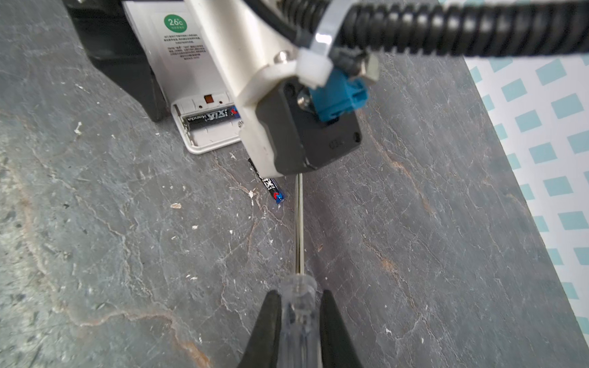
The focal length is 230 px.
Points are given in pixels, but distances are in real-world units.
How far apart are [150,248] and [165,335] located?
0.05 metres

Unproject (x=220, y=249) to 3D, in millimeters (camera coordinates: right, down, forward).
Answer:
(-54, 45, 171)

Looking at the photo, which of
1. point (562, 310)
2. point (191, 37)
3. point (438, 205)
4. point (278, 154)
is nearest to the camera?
point (278, 154)

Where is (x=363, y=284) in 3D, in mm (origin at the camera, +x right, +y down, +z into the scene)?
(65, 88, 216)

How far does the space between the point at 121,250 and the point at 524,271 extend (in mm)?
515

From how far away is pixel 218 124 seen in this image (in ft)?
0.61

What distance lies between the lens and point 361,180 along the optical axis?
0.25 m

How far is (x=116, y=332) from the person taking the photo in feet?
0.45

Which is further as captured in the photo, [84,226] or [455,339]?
[455,339]

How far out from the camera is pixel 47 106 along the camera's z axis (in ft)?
0.48

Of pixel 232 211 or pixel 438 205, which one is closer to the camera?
pixel 232 211

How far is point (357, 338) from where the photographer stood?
0.20 meters

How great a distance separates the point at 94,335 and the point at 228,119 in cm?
15.1

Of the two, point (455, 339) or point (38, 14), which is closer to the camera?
point (38, 14)

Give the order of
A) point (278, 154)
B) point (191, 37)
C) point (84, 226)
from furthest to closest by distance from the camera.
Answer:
point (191, 37), point (84, 226), point (278, 154)

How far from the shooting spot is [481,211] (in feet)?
1.10

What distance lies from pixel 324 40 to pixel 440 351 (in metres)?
0.30

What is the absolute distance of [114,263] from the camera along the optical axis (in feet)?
0.47

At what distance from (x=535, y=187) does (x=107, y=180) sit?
2.102 feet

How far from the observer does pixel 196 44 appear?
0.18m

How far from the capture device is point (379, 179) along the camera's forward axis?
10.16 inches

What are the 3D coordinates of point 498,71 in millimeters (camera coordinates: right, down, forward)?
(399, -206, 428)

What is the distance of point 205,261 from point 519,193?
1.723ft
